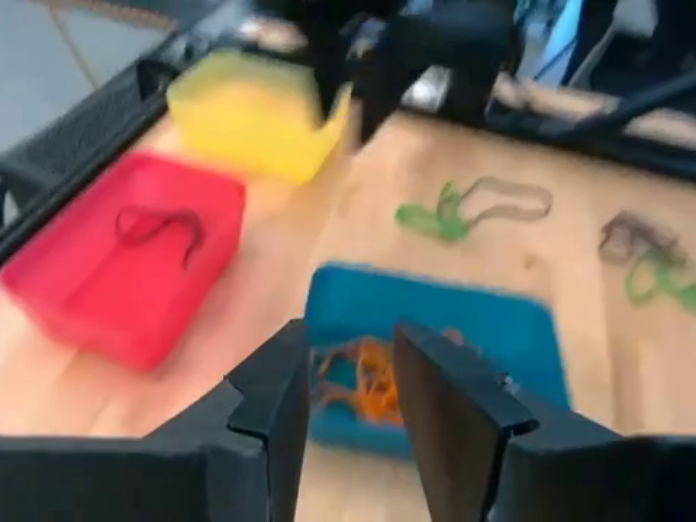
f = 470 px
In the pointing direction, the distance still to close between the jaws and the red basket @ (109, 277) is 300 millimeters.
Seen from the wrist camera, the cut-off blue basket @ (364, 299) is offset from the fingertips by 35 millimeters to the right.
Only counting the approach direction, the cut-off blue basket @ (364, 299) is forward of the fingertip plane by 258 millimeters.
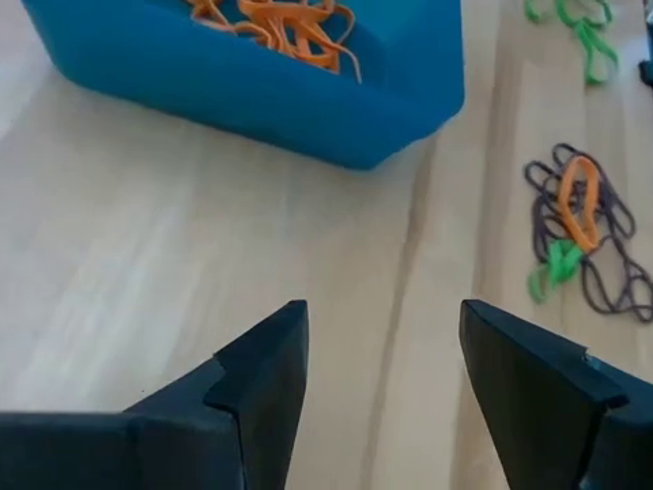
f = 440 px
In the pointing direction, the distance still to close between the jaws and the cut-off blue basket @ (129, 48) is 88 millimeters.
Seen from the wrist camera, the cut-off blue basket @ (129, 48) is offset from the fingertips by 93 millimeters to the left.
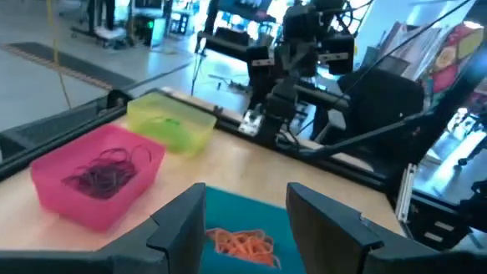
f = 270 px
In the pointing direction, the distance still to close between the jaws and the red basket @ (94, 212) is 209 millimeters.
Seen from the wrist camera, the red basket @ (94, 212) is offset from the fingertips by 178 millimeters to the left.
